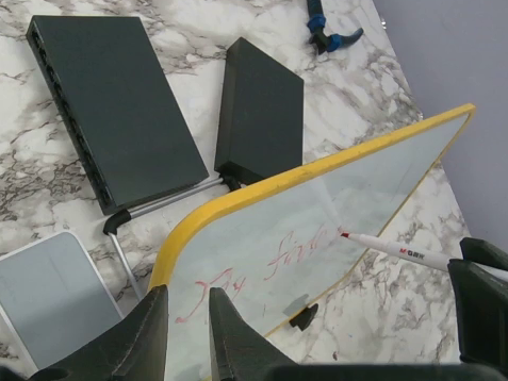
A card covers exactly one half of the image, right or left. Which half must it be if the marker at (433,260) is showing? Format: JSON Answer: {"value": "left"}
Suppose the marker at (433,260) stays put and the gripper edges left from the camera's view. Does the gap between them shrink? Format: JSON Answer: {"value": "no"}
